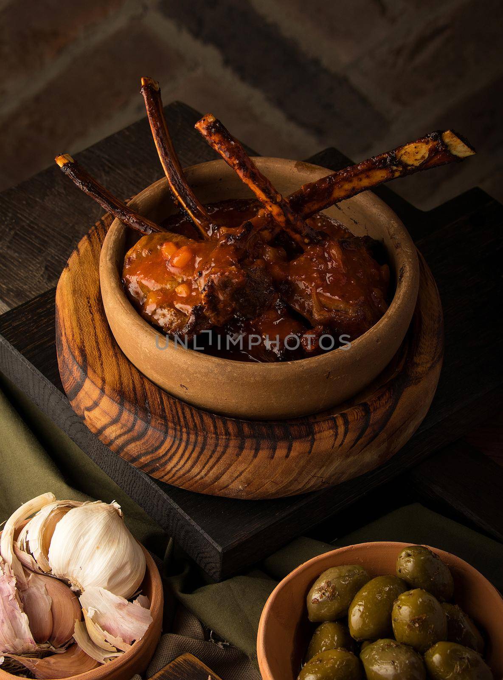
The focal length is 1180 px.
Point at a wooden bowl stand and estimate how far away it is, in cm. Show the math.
Pixel: (226, 438)
Edges: (61, 379), (414, 430)
Apparent size = sqrt((414 - 61)**2 + (430 - 379)**2) = 357 px
Actual size ~ 15.7 cm
Depth = focal length * actual size / apparent size = 1180 * 15.7 / 357 = 51.9 cm
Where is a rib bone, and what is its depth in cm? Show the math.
Pixel: (380, 171)
Edges: (290, 205), (467, 142)
Apparent size = sqrt((467 - 290)**2 + (205 - 142)**2) = 188 px
Actual size ~ 8.1 cm
Depth = focal length * actual size / apparent size = 1180 * 8.1 / 188 = 50.8 cm
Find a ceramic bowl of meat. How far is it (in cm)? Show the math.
Pixel: (243, 375)
Edges: (105, 313), (414, 304)
Apparent size = sqrt((414 - 105)**2 + (313 - 304)**2) = 309 px
Actual size ~ 13.3 cm
Depth = focal length * actual size / apparent size = 1180 * 13.3 / 309 = 50.8 cm
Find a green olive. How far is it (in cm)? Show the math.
Pixel: (335, 592)
Edges: (309, 619), (360, 566)
Apparent size = sqrt((360 - 309)**2 + (619 - 566)**2) = 74 px
Actual size ~ 3.0 cm
Depth = focal length * actual size / apparent size = 1180 * 3.0 / 74 = 47.8 cm
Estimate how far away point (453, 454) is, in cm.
59.2
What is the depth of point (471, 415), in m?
0.595
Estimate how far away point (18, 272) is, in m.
0.653
